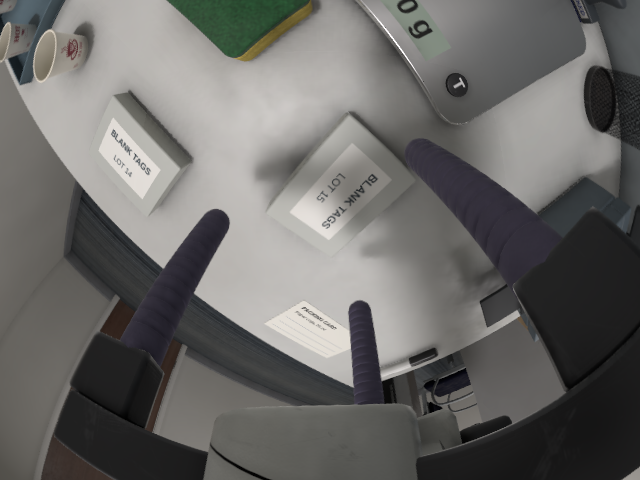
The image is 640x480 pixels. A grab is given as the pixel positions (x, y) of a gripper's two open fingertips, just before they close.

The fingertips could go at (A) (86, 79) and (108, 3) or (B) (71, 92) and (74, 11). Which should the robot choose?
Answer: B

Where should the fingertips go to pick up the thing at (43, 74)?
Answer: [[62, 88], [74, 19]]

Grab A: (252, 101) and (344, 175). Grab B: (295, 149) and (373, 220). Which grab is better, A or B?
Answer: B

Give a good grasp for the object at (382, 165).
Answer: [[293, 151], [376, 219]]

